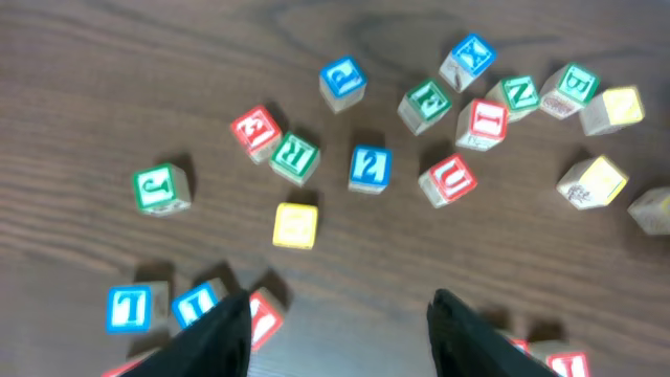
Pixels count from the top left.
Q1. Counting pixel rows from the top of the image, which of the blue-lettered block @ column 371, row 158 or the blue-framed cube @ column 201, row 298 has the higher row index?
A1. The blue-framed cube

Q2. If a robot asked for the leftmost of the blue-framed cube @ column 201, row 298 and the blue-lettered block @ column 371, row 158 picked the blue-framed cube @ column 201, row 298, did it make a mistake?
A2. No

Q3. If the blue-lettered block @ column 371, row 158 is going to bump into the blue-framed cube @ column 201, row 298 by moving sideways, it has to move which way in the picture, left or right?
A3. Left

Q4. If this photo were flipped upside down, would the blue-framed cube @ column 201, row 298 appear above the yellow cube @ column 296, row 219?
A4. Yes

